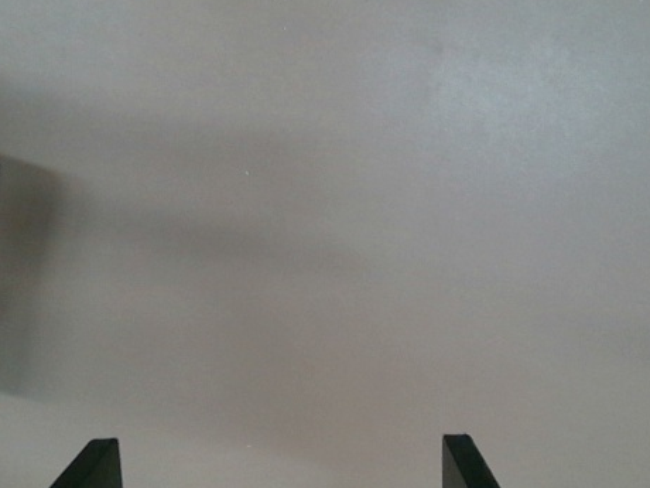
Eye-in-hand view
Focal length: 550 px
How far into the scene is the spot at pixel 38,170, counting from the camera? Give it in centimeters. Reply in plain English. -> Relative to the camera, the spot at pixel 38,170 sits at a depth of 51.3 centimeters.
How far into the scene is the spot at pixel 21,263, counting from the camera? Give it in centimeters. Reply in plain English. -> Relative to the camera, the spot at pixel 21,263 sits at a depth of 53.6 centimeters.
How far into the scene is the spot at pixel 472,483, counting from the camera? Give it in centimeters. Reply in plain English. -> Relative to the camera, the spot at pixel 472,483 sits at a depth of 12.1 centimeters.
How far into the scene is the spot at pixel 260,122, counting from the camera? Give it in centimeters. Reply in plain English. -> Relative to the camera, the spot at pixel 260,122 sits at a depth of 49.4 centimeters.
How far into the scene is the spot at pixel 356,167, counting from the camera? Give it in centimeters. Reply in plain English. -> Relative to the camera, the spot at pixel 356,167 sits at a depth of 50.1 centimeters.
